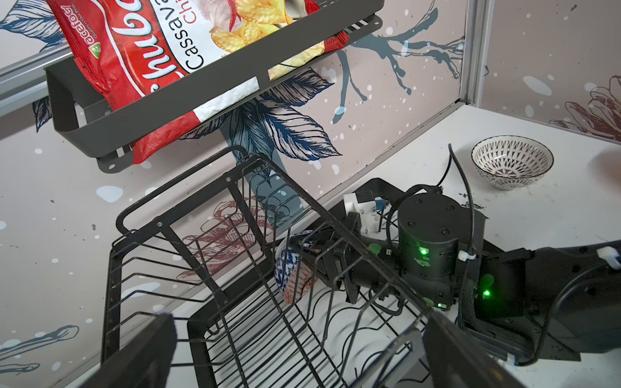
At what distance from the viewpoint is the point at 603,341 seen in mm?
201

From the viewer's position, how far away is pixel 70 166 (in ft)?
1.180

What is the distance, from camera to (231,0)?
27.4 centimetres

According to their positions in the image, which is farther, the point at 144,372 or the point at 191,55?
the point at 191,55

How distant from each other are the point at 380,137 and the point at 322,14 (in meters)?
0.428

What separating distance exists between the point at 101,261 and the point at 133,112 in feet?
1.133

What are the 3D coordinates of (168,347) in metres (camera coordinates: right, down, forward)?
(-0.050, 0.050, 0.091)

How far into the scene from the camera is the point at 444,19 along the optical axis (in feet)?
1.968

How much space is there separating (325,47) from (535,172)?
1.419ft

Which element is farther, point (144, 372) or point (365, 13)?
point (365, 13)

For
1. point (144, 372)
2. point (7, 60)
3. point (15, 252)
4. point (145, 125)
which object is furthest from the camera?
point (15, 252)

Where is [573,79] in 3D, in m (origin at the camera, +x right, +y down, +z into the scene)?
(0.553, -0.228, 0.559)

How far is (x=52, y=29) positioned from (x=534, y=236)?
73.1 cm

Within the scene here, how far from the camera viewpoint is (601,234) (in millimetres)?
408

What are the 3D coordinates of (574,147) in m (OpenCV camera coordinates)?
(0.513, -0.087, 0.526)

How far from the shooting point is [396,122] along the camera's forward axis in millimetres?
679

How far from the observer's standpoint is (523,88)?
0.645 metres

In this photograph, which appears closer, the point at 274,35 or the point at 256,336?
the point at 274,35

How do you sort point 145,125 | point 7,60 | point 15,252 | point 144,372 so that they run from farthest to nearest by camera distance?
point 15,252 → point 7,60 → point 145,125 → point 144,372

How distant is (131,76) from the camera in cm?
24.8

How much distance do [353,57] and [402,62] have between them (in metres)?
0.147

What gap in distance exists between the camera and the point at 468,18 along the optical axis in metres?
0.628

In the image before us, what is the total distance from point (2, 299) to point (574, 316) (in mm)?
698
